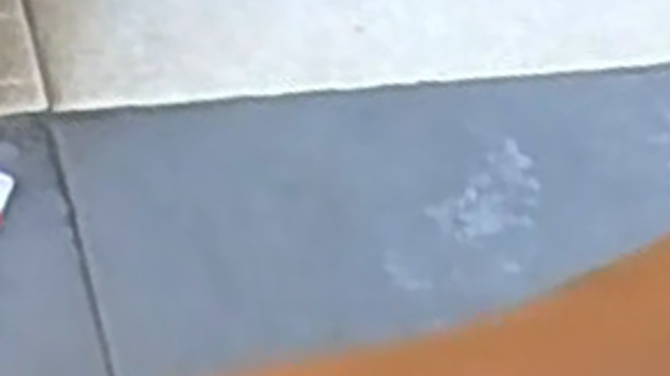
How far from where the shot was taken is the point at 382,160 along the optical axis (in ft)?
3.364

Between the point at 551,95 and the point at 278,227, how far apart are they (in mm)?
231

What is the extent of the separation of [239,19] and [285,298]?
24.8 cm

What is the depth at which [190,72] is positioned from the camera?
105.0 centimetres

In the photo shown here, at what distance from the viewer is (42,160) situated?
3.180 ft

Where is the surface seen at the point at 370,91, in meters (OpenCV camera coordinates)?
(0.023, -0.064, 1.069)

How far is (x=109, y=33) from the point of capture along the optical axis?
1.068m

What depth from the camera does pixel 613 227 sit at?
0.993m

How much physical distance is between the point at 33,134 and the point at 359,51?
0.236m

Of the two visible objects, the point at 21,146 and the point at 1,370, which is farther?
the point at 21,146

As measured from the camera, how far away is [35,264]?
91.0cm

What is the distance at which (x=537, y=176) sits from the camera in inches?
39.99

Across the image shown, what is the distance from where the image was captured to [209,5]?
110.4 centimetres

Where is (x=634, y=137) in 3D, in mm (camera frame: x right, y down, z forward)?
(193, -33, 1063)

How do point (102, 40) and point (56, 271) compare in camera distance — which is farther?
point (102, 40)

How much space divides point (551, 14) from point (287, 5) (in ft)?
0.609

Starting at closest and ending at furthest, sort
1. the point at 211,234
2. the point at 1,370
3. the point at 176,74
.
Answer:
the point at 1,370 < the point at 211,234 < the point at 176,74

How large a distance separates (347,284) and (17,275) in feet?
0.629

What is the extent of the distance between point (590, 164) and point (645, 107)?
0.078 metres

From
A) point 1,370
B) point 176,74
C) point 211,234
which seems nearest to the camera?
point 1,370

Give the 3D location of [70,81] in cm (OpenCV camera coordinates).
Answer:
(-17.1, -6.9, 102.9)

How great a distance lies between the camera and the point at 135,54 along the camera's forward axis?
105.0 cm
